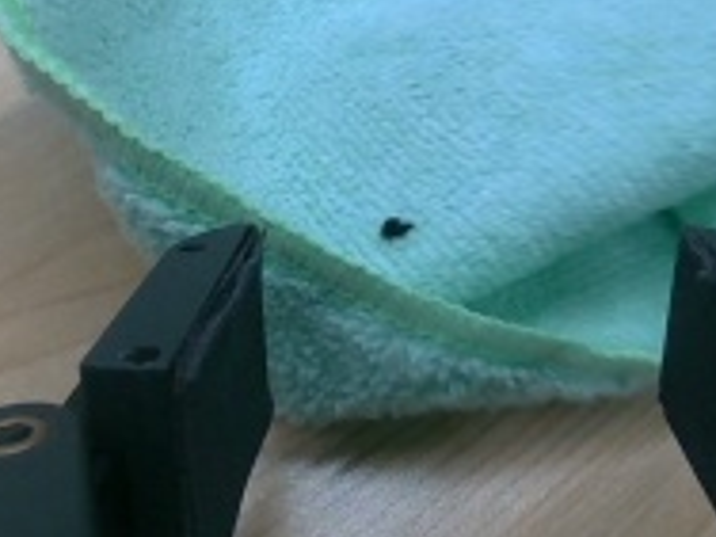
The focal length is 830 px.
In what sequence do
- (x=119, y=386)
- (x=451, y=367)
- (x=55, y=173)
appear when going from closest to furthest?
(x=119, y=386), (x=451, y=367), (x=55, y=173)

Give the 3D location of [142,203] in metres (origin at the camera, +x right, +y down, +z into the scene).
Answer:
(-0.031, -0.009, 0.125)

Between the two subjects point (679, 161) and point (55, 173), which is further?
point (55, 173)

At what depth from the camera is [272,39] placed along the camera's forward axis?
0.536 feet

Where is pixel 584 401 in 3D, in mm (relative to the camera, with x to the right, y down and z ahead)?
(36, 21, 127)

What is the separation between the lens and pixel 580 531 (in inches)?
4.84

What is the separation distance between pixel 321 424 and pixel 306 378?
0.035 ft

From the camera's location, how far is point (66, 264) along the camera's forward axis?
144 millimetres

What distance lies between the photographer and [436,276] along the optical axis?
122mm

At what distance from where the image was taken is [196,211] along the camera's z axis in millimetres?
123

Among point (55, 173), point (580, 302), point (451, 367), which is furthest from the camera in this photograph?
point (55, 173)

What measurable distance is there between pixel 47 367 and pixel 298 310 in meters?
0.047

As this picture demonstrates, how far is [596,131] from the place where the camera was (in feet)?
0.437

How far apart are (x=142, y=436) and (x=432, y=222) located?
0.064 meters

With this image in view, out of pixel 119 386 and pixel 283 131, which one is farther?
pixel 283 131

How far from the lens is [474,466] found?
12.8 cm

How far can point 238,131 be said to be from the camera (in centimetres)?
14.7

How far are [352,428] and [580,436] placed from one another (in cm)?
3.6

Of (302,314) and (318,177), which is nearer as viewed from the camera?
(302,314)

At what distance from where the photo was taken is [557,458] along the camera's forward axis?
0.421 feet

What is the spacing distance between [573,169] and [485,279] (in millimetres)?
23

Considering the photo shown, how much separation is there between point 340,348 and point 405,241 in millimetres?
22

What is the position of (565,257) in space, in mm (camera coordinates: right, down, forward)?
(35, -2, 136)
